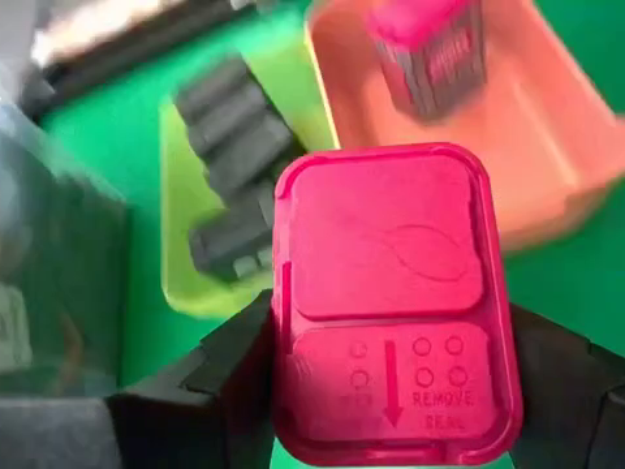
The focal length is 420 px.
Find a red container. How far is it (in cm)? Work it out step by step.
Position in the image: (396, 382)
Edge pixels: (274, 306), (507, 303)
Size in the image = sqrt((507 - 274)^2 + (306 - 303)^2) = 233 px
Physical size ≈ 4.7 cm
Depth = focal length * physical size / size in the image = 420 * 4.7 / 233 = 8.5 cm
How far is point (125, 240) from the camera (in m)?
0.377
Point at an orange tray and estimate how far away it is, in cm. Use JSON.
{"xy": [556, 147], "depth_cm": 27.2}
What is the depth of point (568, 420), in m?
0.066
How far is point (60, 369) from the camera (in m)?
0.270
